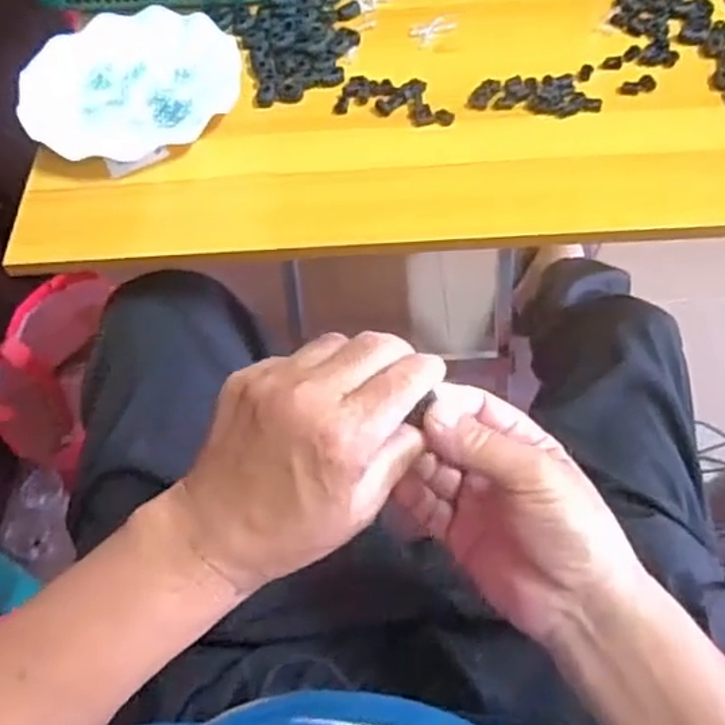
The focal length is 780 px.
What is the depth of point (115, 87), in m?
0.664
